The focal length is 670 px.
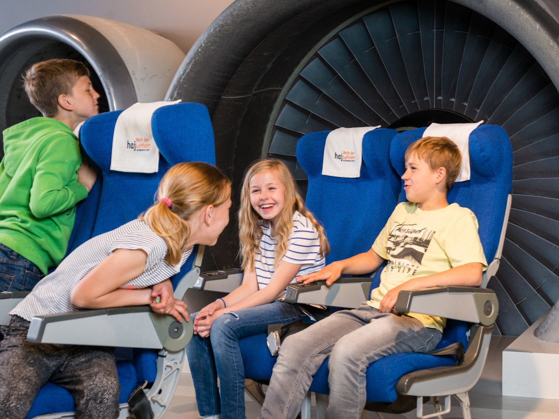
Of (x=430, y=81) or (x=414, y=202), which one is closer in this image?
(x=414, y=202)

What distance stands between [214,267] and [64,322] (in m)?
1.78

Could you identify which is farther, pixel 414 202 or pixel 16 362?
pixel 414 202

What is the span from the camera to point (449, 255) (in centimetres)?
195

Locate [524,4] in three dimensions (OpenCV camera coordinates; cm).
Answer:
(85, -71, 233)

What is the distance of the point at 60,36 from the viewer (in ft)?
10.7

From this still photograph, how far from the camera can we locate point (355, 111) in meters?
3.35

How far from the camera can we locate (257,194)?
7.34 ft

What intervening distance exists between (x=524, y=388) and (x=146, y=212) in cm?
159

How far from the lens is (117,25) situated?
3.46 metres

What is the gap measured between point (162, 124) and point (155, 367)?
701 mm

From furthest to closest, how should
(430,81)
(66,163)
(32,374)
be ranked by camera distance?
(430,81) > (66,163) > (32,374)

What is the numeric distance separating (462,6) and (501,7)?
73 cm

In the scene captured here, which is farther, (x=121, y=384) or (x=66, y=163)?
(x=66, y=163)

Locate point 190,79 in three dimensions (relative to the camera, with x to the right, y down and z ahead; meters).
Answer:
(-0.40, -0.58, 2.97)

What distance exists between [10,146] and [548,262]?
2273 millimetres

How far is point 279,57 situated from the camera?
334 cm

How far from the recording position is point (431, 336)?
73.7 inches

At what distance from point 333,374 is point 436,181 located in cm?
72

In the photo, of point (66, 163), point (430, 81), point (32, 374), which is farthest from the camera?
point (430, 81)

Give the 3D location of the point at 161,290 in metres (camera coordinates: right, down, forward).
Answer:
(-0.29, 0.20, 1.62)

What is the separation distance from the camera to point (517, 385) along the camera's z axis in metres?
2.48

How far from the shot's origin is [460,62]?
10.1 ft
